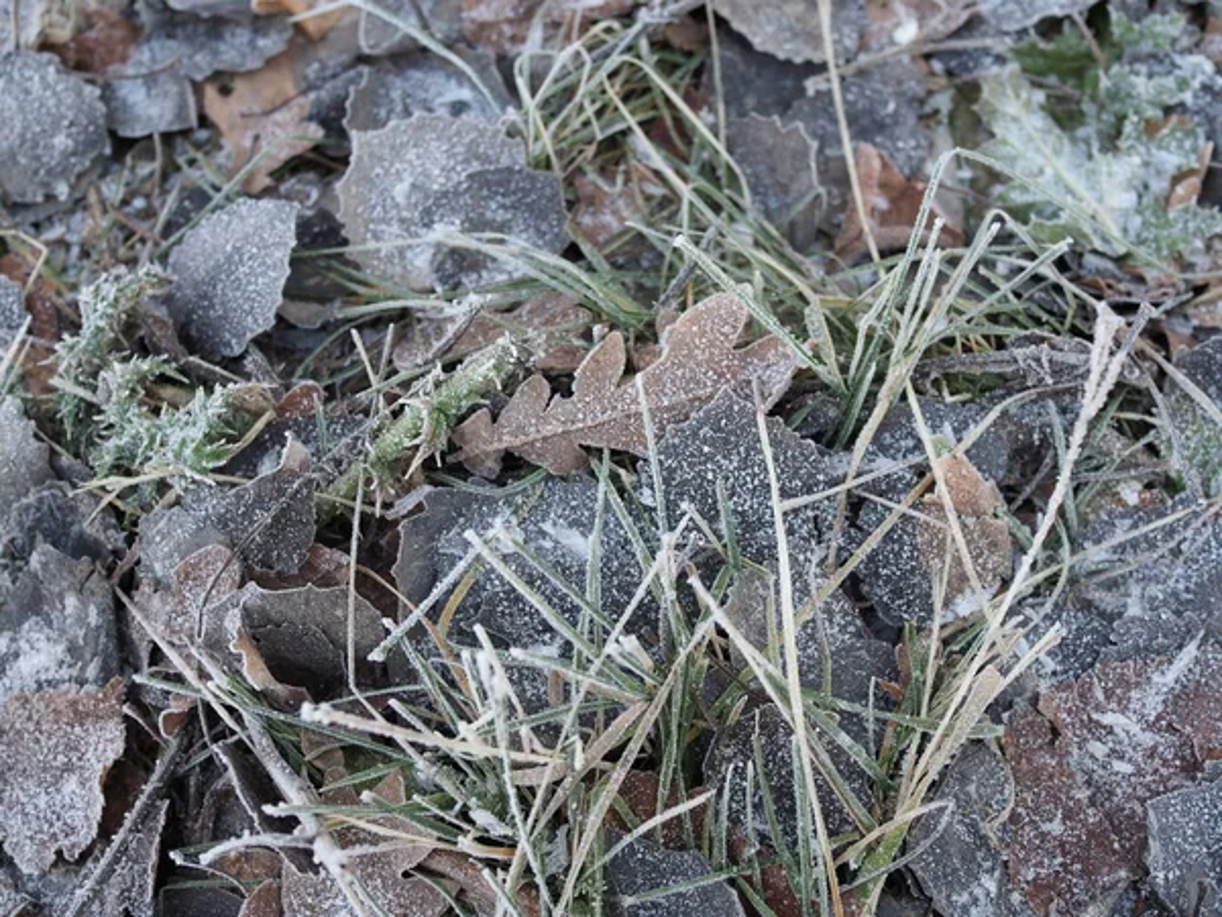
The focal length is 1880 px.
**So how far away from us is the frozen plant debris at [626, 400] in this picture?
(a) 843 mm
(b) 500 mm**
(b)

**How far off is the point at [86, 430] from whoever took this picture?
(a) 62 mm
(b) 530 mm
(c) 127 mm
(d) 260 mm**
(b)

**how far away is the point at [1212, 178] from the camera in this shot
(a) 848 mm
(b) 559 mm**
(b)

